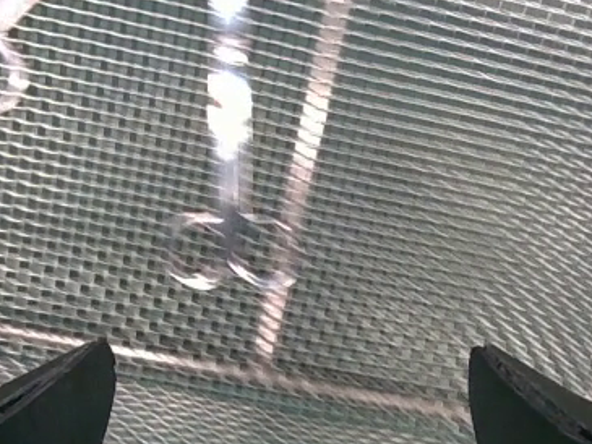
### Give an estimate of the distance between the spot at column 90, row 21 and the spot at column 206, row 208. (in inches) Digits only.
3.3

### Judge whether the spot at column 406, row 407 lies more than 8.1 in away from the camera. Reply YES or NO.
YES.

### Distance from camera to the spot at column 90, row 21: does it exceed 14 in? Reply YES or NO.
NO.

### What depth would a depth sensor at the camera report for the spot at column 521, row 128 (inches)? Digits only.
10.4

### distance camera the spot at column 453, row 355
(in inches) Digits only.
10.8

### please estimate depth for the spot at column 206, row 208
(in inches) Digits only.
10.4

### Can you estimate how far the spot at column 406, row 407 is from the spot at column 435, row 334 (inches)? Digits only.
1.4

